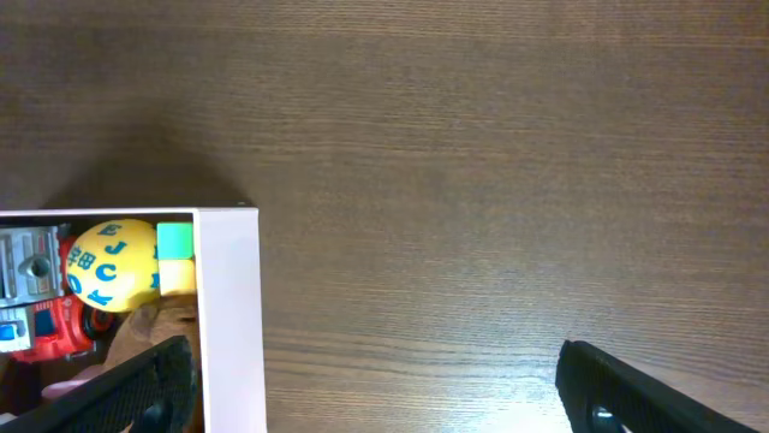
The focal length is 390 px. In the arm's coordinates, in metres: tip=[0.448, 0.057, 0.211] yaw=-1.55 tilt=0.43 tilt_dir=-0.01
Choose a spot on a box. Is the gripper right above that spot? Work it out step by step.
Box: pixel (225, 224)
Going straight down, the gripper lands at: (378, 260)
Offset right in the image ≈ -0.096 m
Offset up in the image ≈ 0.030 m
Image right, in the arm's axes = (cos(yaw), sin(yaw)) = (cos(-1.55), sin(-1.55)) = (0.021, -1.000)
Image up, in the arm's axes = (-sin(yaw), cos(yaw)) = (1.000, 0.021)
Move = offset right × image right + offset up × image up = -0.096 × (0.021, -1.000) + 0.030 × (1.000, 0.021) = (0.028, 0.097) m
Goal = tip + move = (0.448, 0.057) + (0.028, 0.097) = (0.476, 0.154) m
Length of the move = √(0.028² + 0.097²) = 0.101 m
Lined up (within 0.02 m)? 0.101 ≥ 0.02, so no
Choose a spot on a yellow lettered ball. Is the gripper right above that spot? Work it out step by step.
Yellow lettered ball: pixel (113, 277)
Going straight down, the gripper lands at: (378, 260)
Offset right in the image ≈ -0.169 m
Offset up in the image ≈ -0.003 m
Image right, in the arm's axes = (cos(yaw), sin(yaw)) = (cos(-1.55), sin(-1.55)) = (0.021, -1.000)
Image up, in the arm's axes = (-sin(yaw), cos(yaw)) = (1.000, 0.021)
Move = offset right × image right + offset up × image up = -0.169 × (0.021, -1.000) + (-0.003) × (1.000, 0.021) = (-0.007, 0.169) m
Goal = tip + move = (0.448, 0.057) + (-0.007, 0.169) = (0.441, 0.226) m
Length of the move = √((-0.007)² + 0.169²) = 0.169 m
Lined up (within 0.02 m)? 0.169 ≥ 0.02, so no
